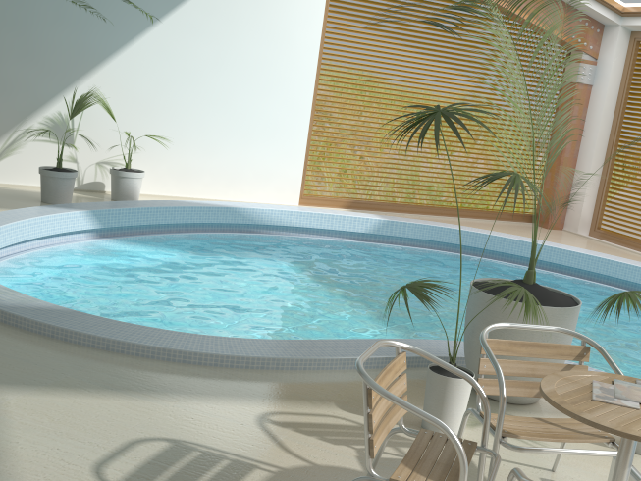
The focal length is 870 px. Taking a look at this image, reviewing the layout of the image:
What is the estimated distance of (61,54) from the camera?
33.6ft

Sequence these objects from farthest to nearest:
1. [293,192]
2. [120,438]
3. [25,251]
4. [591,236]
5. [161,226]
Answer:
[591,236] → [293,192] → [161,226] → [25,251] → [120,438]

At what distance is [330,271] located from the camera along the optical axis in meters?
9.33

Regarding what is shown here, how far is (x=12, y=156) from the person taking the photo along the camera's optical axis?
1025cm

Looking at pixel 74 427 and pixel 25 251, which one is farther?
pixel 25 251

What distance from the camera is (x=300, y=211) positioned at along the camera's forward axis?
36.2 ft

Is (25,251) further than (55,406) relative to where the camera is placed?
Yes

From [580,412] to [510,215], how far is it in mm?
10823

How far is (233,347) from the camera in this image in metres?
5.21

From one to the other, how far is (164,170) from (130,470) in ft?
25.3

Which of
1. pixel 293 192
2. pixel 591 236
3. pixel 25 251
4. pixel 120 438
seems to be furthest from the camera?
pixel 591 236

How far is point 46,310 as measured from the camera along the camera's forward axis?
5412mm

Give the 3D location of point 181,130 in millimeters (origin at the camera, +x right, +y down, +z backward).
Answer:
(-1746, -1379, -10988)

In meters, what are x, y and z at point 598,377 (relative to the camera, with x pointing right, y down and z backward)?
(1.09, 0.54, -3.40)

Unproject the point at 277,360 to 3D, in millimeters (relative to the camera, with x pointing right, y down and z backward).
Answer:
(-256, 714, -5135)

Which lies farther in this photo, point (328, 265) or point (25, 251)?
point (328, 265)

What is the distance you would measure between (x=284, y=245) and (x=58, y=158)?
2.74 metres

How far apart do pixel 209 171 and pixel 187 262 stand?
106 inches

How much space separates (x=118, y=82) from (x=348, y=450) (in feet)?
24.6

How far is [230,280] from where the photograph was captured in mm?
8306

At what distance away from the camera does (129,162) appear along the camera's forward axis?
1033 centimetres

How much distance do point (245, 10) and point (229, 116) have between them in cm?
132

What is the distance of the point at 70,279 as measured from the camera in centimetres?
753
